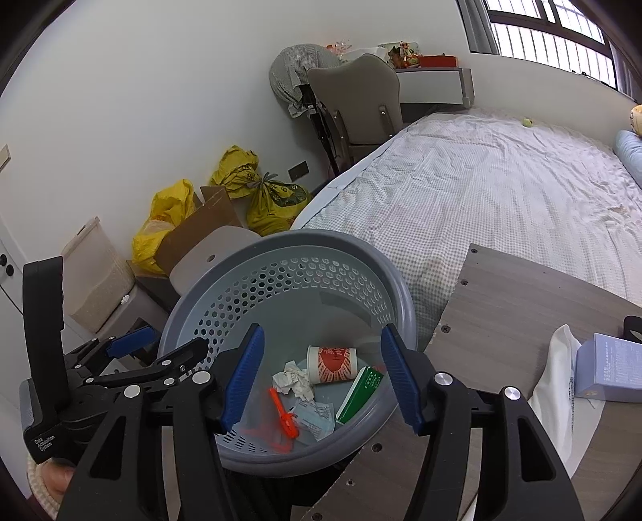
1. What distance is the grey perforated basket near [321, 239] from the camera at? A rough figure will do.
Roughly 285 millimetres
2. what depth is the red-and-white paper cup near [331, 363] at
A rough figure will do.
Roughly 379 millimetres
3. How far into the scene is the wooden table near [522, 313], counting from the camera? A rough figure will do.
Roughly 168 millimetres
